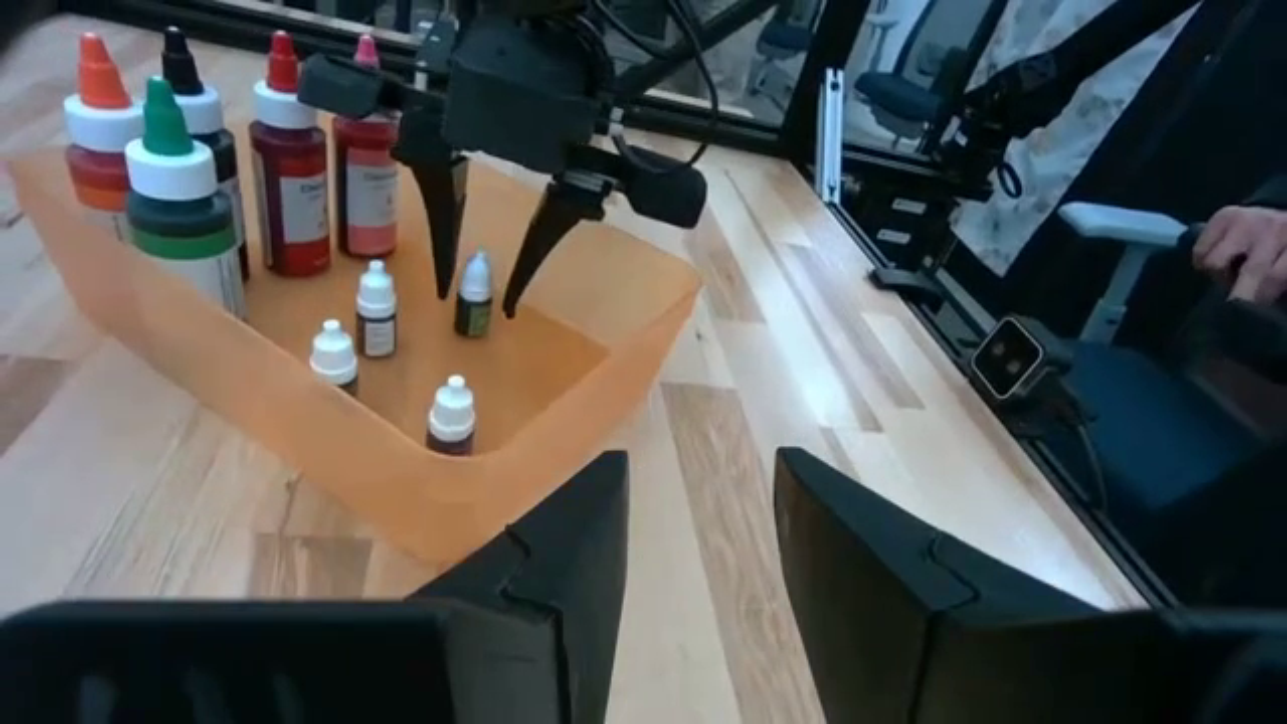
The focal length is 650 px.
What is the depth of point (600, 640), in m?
0.079
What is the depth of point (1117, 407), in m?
1.131
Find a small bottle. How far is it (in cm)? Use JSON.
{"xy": [377, 298], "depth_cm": 30.9}
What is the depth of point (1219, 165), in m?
1.713
